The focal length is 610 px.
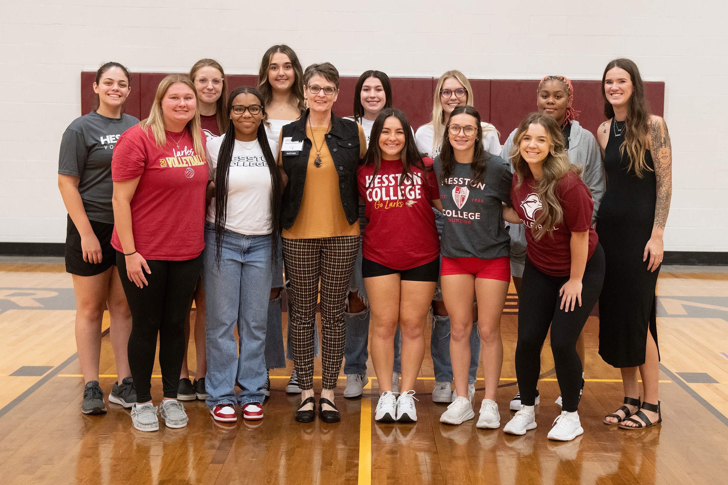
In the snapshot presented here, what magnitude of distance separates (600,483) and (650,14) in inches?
247

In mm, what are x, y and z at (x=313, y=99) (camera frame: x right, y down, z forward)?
(-227, -644, 2736)

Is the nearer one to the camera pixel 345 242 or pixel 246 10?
pixel 345 242

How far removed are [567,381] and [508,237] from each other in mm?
685

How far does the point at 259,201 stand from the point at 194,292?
1.99ft

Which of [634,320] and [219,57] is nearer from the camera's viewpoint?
[634,320]

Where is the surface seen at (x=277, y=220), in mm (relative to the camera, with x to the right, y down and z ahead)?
(-397, -99, 2807)

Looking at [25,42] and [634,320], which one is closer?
[634,320]

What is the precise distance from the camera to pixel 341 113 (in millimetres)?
6934

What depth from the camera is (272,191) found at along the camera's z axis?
2771 millimetres

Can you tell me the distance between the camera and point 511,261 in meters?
3.07

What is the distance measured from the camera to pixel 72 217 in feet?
9.39

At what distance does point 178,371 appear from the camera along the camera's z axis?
112 inches

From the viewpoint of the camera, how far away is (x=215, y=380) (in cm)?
288

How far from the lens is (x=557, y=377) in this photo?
2.87m

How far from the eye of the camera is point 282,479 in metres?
2.32

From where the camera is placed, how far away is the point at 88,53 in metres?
6.99

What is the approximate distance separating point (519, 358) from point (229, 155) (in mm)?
1592

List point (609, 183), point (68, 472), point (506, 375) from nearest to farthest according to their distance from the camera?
point (68, 472) → point (609, 183) → point (506, 375)

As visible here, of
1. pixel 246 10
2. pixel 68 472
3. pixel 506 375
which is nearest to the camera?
pixel 68 472

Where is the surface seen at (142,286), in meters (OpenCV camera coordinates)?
(-0.96, 0.19, 2.62)

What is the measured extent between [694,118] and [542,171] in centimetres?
559

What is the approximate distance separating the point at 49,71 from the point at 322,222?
228 inches
